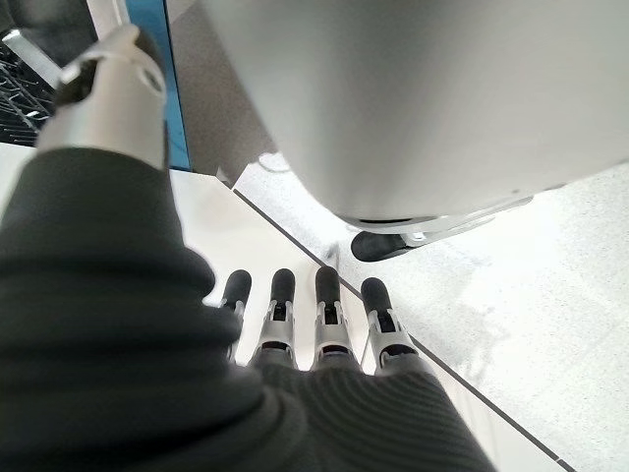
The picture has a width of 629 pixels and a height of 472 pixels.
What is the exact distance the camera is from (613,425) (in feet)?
1.650

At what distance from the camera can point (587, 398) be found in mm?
512

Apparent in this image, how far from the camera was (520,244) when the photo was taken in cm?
53.1

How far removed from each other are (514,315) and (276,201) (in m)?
0.463

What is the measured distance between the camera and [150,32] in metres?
0.331

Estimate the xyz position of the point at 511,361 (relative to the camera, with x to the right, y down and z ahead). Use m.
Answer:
(0.370, 0.244, 0.540)

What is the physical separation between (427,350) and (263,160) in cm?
47.2

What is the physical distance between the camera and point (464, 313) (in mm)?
555

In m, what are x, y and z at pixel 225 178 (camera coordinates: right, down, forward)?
(-0.144, -0.083, 0.637)

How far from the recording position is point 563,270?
51.6 centimetres

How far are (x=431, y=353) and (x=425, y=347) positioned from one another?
14mm

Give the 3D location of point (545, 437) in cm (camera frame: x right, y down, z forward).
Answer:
(42.1, 36.7, 52.9)

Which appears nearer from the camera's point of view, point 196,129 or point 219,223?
point 219,223

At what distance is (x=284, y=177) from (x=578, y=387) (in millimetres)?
612

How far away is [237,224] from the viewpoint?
44.1 centimetres

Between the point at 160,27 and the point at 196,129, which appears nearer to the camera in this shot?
the point at 160,27

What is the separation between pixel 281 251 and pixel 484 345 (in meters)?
0.401

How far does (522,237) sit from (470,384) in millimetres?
273

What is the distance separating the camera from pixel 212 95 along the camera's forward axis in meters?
0.650

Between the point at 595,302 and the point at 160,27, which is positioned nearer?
the point at 160,27

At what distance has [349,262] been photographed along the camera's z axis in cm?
59.4
